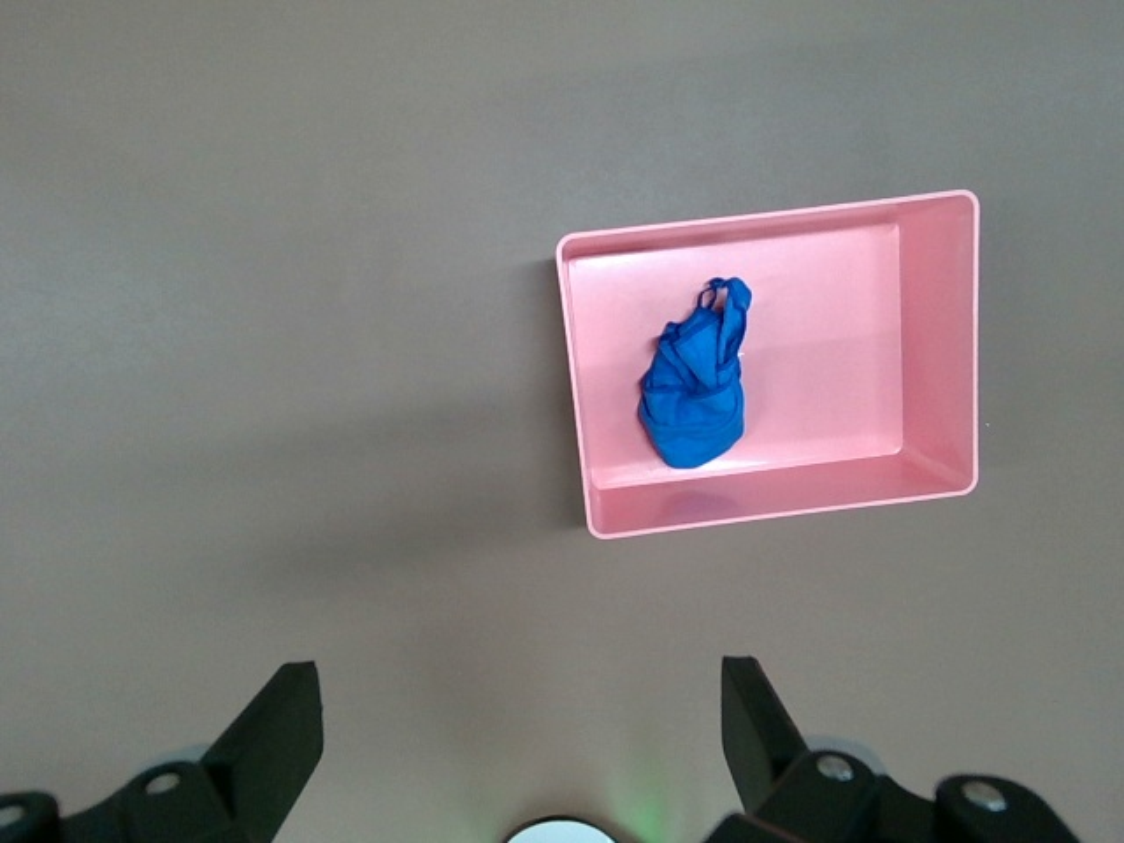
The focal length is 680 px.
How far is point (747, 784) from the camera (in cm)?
12.8
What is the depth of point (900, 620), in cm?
67.4
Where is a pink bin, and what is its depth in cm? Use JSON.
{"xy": [861, 338], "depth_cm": 61.6}
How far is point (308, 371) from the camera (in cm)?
61.2
